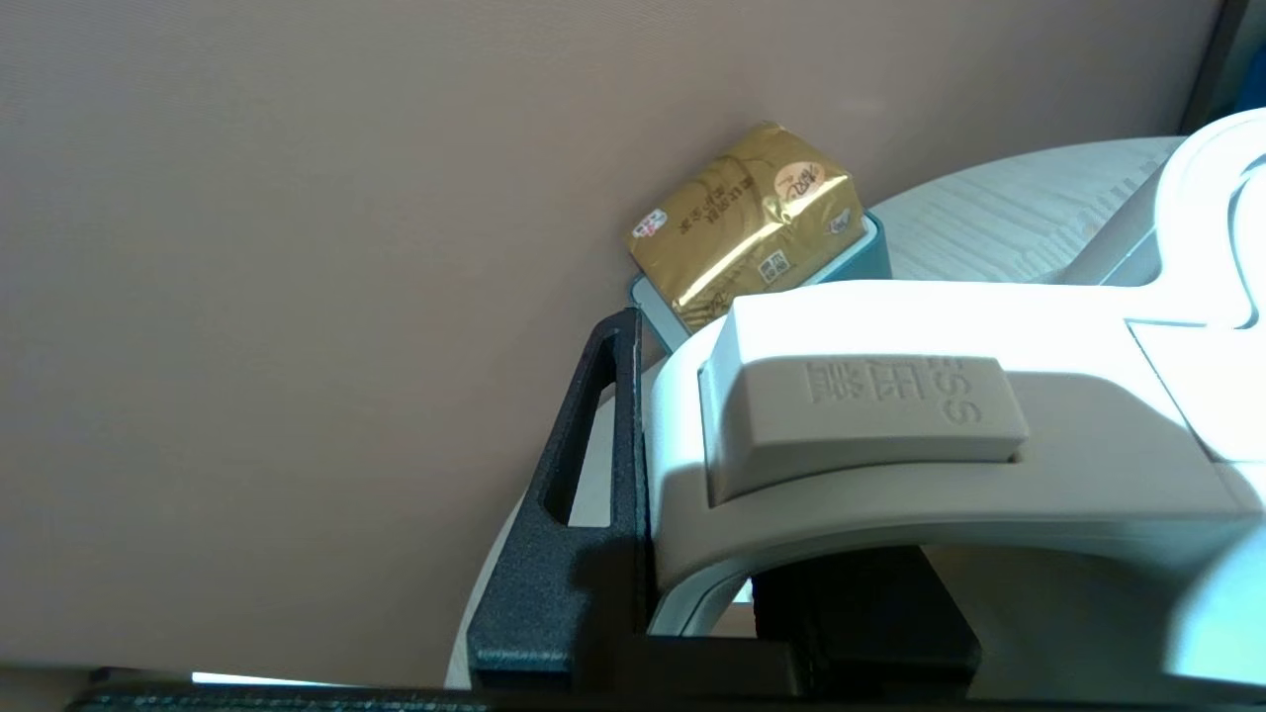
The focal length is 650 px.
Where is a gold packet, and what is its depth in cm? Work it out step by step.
Position in the image: (748, 222)
Edges: (654, 288), (839, 166)
Apparent span = √((839 − 654)² + (288 − 166)²) = 222 px
Physical span ≈ 13.7 cm
Distance = focal length × physical span / apparent span = 650 × 13.7 / 222 = 40.1 cm
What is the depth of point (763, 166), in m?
0.419
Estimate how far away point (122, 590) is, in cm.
49.1
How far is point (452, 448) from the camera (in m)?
0.562
